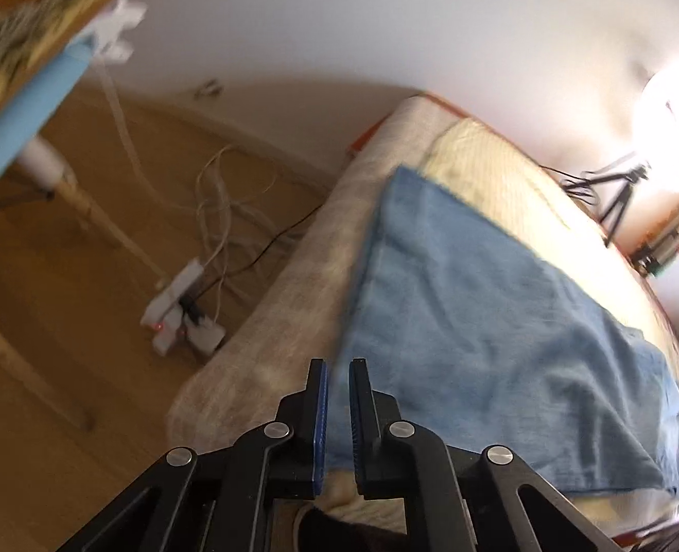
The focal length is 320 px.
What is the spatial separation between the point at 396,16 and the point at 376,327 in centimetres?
56.2

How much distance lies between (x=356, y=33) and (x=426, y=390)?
606 millimetres

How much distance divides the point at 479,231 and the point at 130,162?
74.9cm

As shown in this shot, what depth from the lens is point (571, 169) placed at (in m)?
0.484

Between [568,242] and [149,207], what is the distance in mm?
716

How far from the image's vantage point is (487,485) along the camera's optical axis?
2.18 inches

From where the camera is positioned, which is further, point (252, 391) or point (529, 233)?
point (529, 233)

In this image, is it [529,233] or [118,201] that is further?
[118,201]

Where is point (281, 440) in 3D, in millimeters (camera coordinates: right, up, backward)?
(-15, -41, -71)

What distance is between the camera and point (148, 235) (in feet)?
1.707

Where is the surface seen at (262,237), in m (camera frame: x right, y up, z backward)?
(-0.149, 0.075, -0.598)

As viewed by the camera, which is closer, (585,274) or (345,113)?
(585,274)

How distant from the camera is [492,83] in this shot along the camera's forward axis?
0.446 m

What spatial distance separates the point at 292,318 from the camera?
16.5cm

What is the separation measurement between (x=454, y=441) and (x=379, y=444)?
87 millimetres

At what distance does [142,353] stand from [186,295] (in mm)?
127

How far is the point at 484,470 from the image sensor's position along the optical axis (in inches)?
2.36

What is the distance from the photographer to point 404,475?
2.49 inches

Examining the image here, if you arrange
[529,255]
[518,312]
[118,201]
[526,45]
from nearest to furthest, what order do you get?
1. [518,312]
2. [529,255]
3. [526,45]
4. [118,201]

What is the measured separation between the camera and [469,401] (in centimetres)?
15.1

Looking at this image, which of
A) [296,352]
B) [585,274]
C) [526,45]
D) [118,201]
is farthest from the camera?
[118,201]

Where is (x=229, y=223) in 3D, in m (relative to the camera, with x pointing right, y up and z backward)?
(-0.215, 0.104, -0.588)

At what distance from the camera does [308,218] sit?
2.182ft
